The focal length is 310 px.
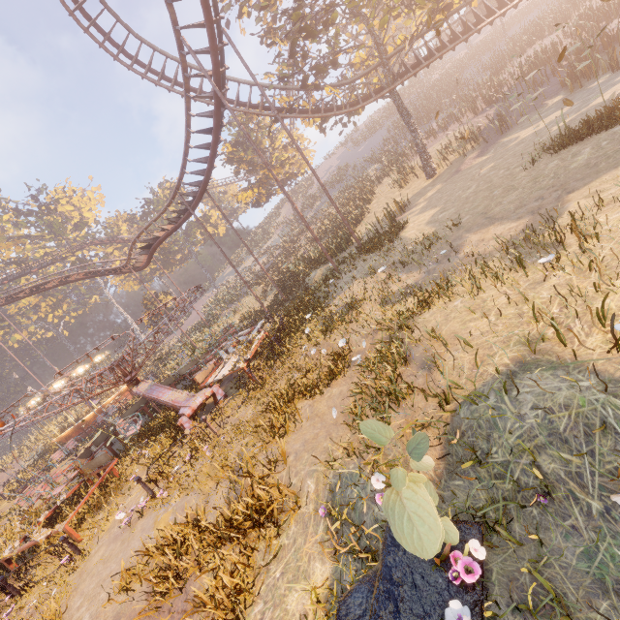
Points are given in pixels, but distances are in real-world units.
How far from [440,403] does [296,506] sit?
2.95 meters

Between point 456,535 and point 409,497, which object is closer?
point 409,497

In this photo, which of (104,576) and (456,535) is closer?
(456,535)

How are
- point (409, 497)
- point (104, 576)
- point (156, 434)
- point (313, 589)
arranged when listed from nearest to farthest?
point (409, 497) < point (313, 589) < point (104, 576) < point (156, 434)

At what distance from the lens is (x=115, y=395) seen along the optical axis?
92.9 ft

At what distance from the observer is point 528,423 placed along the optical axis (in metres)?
3.03

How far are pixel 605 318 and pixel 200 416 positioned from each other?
11.6 meters

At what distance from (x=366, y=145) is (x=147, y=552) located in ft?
196

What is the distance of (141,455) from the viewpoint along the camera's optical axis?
1124 centimetres

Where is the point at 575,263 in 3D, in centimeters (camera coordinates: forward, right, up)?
(441, 379, 66)

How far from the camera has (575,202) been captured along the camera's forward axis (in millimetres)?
6566

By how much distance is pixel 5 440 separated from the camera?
207 ft

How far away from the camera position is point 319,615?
3498mm

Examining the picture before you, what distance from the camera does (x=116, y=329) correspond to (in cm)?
6209

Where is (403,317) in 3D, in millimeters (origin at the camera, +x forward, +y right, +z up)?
(7207, 2173, -169)

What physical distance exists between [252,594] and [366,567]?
1.89m

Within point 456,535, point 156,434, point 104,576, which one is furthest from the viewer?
point 156,434

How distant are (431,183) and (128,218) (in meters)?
61.7

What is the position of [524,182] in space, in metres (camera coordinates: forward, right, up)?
(9.66, 6.69, 3.97)

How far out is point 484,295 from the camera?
18.2 feet

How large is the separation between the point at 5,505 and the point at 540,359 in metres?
32.5

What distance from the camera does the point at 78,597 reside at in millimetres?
6141

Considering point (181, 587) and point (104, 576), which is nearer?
point (181, 587)
